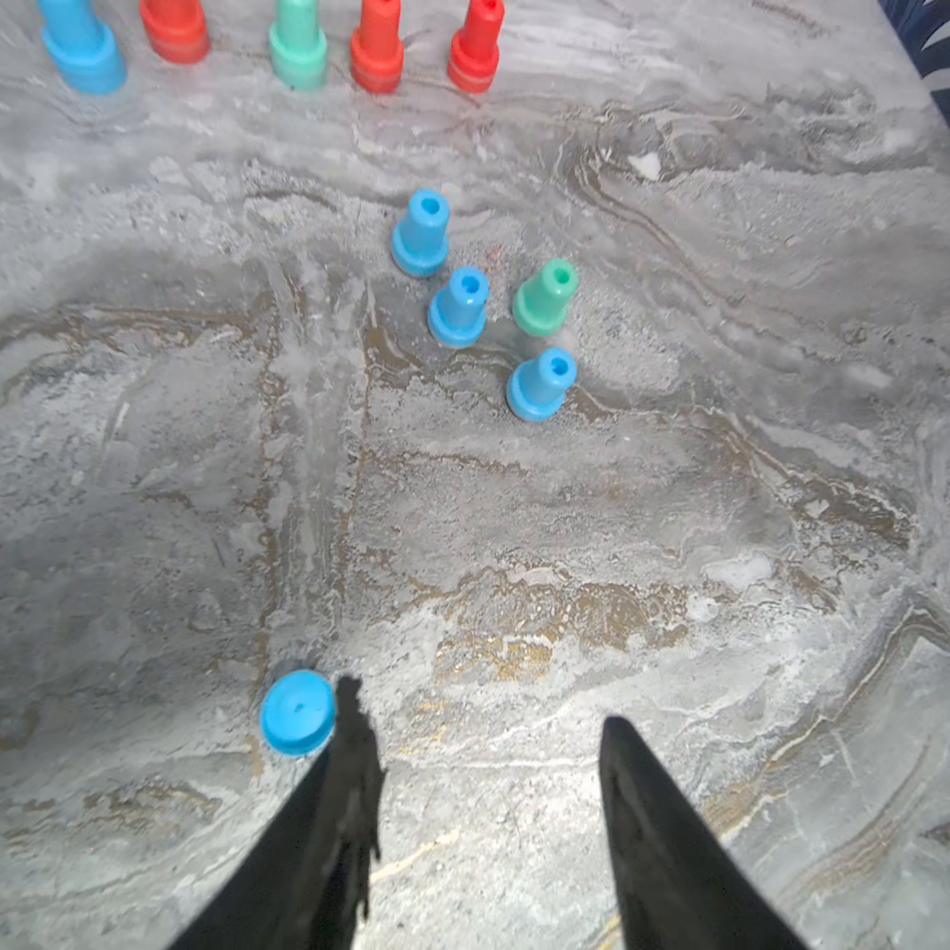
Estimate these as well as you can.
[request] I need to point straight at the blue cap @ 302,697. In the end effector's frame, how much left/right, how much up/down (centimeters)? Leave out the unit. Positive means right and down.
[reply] -6.5, 7.0
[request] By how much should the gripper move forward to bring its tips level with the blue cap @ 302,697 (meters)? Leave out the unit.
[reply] 0.068
